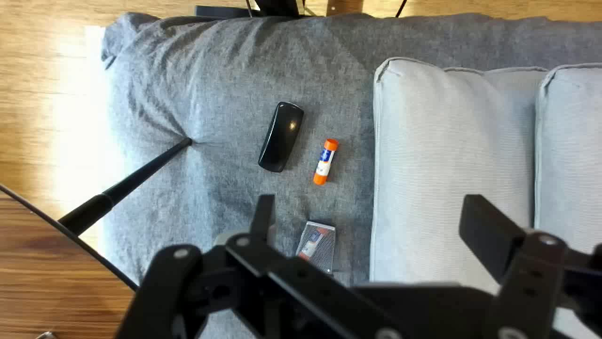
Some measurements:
Measured across, the black case at x=281, y=136 comes to 6.5 cm.
From the look of it, the black case at x=281, y=136 is 76.4 cm from the camera.
The camera depth at the table at x=56, y=263 is 33.6 cm.
The range from the camera to the glue stick at x=325, y=162 is 75.2 cm.
Measured along its longest side, the black case at x=281, y=136 is about 15.9 cm.
In the real scene, the table at x=56, y=263 and the black case at x=281, y=136 are separated by 49.7 cm, point to point.
